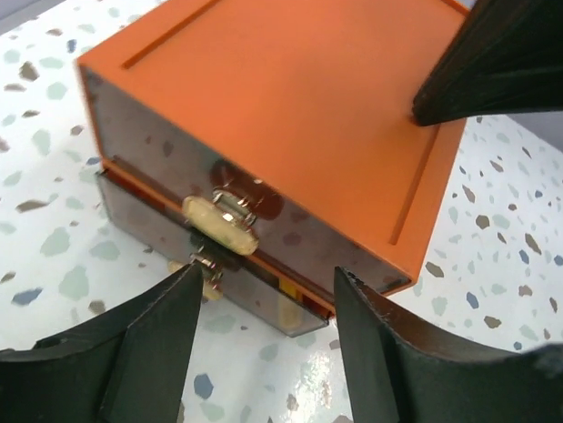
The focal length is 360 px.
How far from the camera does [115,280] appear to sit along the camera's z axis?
246mm

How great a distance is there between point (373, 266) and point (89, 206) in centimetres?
21.5

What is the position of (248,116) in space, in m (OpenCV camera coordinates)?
(-0.014, -0.041, 0.155)

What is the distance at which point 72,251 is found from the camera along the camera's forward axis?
24.5cm

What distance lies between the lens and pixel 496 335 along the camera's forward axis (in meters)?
0.32

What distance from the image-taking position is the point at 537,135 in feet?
1.62

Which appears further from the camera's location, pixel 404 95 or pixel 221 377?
pixel 221 377

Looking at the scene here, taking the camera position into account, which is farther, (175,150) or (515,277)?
(515,277)

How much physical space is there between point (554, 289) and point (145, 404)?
431mm

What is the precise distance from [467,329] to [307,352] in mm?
156

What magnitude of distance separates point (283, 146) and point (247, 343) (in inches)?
6.31

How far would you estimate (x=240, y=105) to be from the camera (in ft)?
0.51

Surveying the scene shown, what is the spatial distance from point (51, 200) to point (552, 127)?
1.966 feet

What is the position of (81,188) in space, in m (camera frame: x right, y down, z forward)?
(-0.150, -0.017, 0.267)

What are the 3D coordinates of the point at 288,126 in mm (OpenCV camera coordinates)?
(3, -38, 159)

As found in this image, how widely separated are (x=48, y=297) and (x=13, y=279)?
0.03 metres

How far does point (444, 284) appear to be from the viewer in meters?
0.33

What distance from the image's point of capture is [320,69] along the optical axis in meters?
0.18

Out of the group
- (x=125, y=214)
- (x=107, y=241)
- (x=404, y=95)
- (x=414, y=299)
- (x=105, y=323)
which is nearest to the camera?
(x=105, y=323)

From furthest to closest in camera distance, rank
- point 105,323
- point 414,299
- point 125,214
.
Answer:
point 414,299 → point 125,214 → point 105,323

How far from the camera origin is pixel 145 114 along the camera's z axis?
146mm

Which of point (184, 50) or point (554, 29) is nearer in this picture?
point (554, 29)

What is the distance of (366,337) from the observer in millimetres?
90
